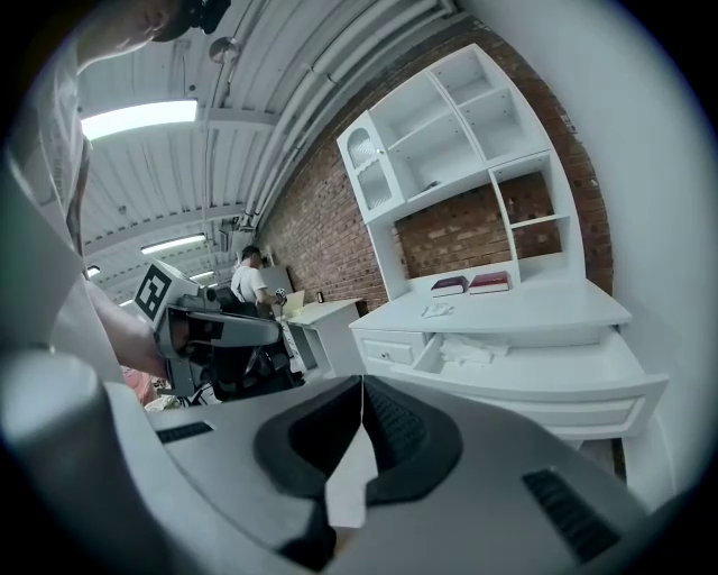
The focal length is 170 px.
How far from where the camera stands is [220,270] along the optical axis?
378.4 centimetres

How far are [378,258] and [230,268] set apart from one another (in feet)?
15.662

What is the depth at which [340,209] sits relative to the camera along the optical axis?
61.28 inches

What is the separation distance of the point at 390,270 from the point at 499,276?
0.638 meters

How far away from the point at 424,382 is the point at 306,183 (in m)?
2.227

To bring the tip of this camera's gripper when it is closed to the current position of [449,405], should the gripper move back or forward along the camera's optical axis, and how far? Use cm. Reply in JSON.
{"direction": "back", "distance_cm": 4.8}

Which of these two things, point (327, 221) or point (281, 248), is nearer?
point (327, 221)

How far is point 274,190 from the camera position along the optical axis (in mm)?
2060

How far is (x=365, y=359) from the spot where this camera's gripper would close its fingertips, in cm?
79.8

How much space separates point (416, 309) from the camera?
76.9 cm

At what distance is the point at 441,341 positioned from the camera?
55.7 cm

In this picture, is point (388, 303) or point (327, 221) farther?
point (327, 221)

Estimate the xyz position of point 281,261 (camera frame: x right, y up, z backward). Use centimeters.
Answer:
(-146.3, 57.3, -288.3)

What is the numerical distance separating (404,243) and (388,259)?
23.9 cm

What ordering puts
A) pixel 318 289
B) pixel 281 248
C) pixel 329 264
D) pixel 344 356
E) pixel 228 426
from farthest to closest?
pixel 281 248, pixel 318 289, pixel 329 264, pixel 344 356, pixel 228 426

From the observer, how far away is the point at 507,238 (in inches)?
29.60

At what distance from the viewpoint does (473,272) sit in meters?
0.900

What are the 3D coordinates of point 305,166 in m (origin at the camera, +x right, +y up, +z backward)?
(-0.670, 1.511, -1.708)

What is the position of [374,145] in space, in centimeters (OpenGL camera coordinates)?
(7.1, 82.7, -77.5)

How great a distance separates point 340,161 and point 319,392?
183.4cm

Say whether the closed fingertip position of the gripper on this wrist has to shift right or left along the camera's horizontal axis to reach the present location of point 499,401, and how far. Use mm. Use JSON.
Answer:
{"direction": "right", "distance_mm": 267}

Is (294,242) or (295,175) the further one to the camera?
(294,242)

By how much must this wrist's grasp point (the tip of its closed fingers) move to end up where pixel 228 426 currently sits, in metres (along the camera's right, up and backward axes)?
(-0.039, 0.007, 0.066)

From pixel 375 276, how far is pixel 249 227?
2.971 meters

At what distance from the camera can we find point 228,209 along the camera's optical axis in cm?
242.3

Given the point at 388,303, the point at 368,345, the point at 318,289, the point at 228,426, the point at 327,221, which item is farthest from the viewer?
the point at 318,289

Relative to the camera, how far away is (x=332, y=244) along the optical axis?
5.857 ft
